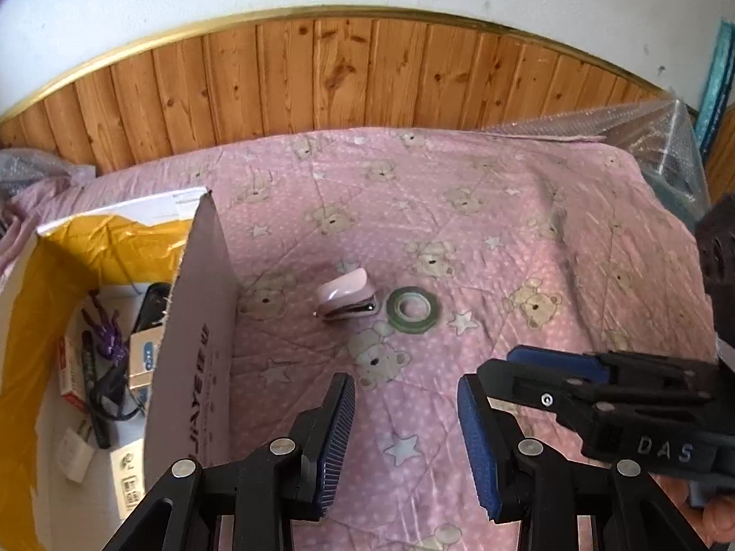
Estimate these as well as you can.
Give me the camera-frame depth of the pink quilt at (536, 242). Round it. 16 inches.
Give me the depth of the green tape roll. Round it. 12 inches.
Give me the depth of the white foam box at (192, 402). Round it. 7 inches.
